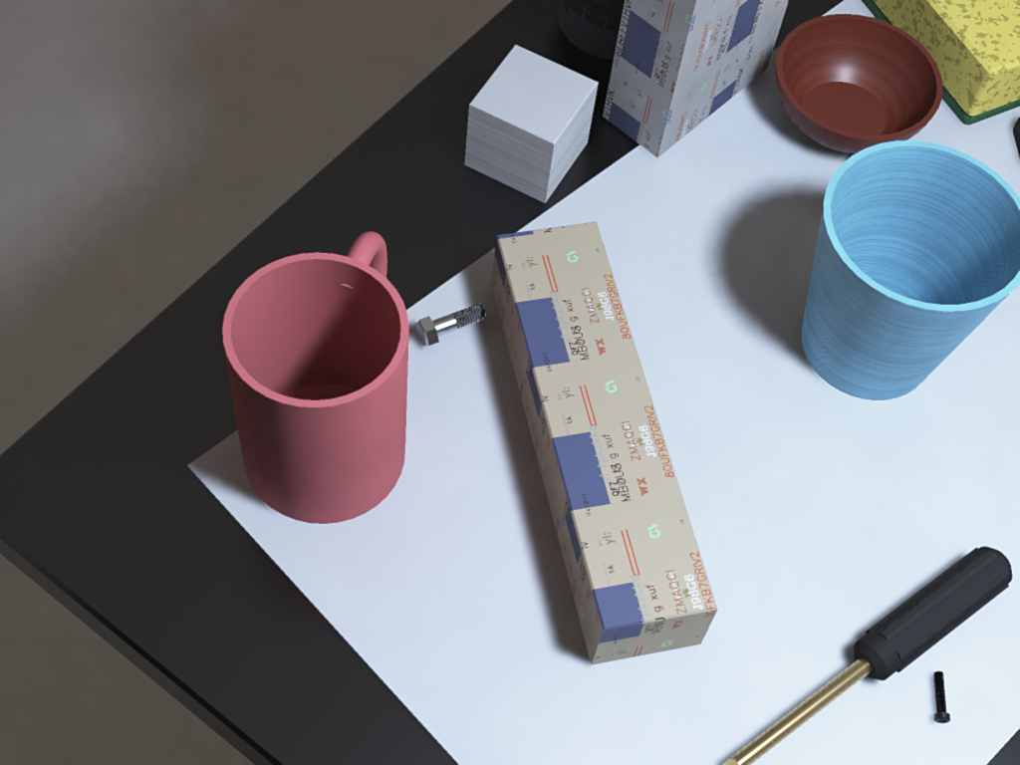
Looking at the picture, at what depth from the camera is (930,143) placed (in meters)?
0.632

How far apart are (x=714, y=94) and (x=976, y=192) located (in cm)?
15.4

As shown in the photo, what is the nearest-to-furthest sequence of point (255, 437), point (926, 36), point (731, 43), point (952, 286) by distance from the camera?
1. point (255, 437)
2. point (952, 286)
3. point (731, 43)
4. point (926, 36)

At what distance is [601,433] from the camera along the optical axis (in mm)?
608

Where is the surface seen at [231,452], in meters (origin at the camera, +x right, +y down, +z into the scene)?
(-0.119, 0.030, 0.634)

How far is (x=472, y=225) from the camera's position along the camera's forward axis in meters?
0.707

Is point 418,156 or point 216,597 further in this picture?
point 418,156

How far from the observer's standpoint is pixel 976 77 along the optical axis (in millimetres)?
739

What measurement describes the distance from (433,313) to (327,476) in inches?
4.82

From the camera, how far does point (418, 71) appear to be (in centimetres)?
179.6

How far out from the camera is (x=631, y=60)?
0.703 metres

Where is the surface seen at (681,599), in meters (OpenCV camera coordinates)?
(0.066, 0.083, 0.573)

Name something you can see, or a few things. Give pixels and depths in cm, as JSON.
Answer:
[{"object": "box", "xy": [600, 446], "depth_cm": 60.5}, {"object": "cube", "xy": [529, 123], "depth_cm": 68.5}]

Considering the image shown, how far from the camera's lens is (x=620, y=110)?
0.733 metres

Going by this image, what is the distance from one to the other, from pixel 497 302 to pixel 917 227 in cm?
19.1

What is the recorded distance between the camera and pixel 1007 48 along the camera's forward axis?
2.417 feet

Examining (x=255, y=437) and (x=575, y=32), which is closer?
(x=255, y=437)

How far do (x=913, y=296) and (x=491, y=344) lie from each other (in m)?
0.197
